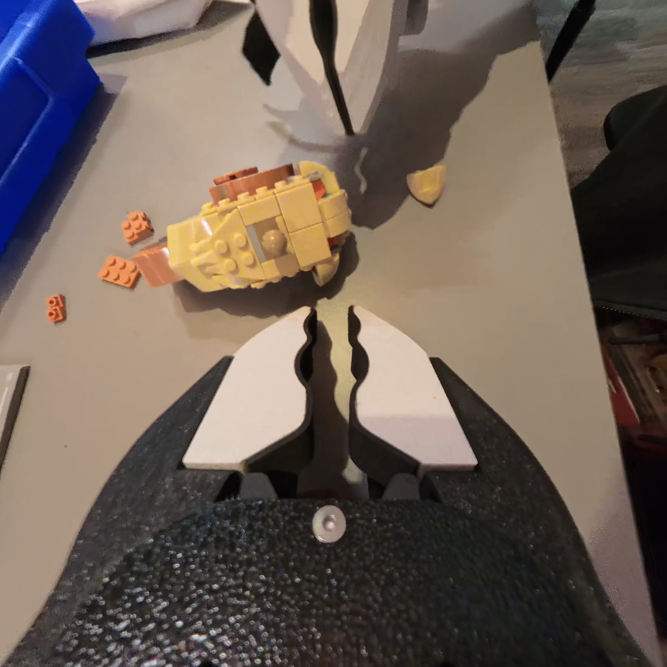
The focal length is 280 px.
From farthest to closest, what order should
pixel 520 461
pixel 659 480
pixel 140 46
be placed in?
pixel 140 46
pixel 659 480
pixel 520 461

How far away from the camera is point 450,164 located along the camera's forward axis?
17.3 cm

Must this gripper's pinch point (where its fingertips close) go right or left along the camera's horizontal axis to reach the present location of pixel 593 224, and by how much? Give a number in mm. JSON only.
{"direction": "right", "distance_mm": 163}

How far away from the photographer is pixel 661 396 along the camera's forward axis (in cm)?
17.5

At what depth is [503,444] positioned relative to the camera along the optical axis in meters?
0.067

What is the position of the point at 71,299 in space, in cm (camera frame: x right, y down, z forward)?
(-16.5, -2.1, 17.6)

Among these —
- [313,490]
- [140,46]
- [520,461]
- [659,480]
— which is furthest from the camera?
[140,46]

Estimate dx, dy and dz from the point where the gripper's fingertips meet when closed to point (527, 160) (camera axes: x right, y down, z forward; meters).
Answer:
(0.117, -0.093, 0.025)

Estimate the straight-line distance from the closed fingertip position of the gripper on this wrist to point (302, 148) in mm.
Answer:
125

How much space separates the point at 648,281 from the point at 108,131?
359 mm

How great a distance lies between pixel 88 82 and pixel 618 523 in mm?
423

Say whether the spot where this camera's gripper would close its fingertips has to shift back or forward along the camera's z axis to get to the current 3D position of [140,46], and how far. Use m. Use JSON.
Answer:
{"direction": "forward", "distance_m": 0.091}

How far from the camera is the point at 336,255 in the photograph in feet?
0.464

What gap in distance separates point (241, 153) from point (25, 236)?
0.160 metres

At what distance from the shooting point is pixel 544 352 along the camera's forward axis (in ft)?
0.455

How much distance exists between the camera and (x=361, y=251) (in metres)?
0.164

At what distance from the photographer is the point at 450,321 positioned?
5.83 inches

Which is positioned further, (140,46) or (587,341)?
(140,46)

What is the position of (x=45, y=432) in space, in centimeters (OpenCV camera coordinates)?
(-16.0, 5.5, 15.5)

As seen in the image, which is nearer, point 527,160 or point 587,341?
point 587,341

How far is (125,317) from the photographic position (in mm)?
169

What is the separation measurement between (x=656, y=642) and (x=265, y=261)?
21.5 centimetres

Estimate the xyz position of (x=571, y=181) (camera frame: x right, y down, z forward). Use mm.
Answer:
(913, -583, 1073)

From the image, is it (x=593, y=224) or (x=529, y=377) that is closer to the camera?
(x=529, y=377)

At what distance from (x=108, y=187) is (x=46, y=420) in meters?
0.158

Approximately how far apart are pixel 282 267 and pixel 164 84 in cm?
21.7

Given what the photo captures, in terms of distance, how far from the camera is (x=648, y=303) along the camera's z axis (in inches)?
5.44
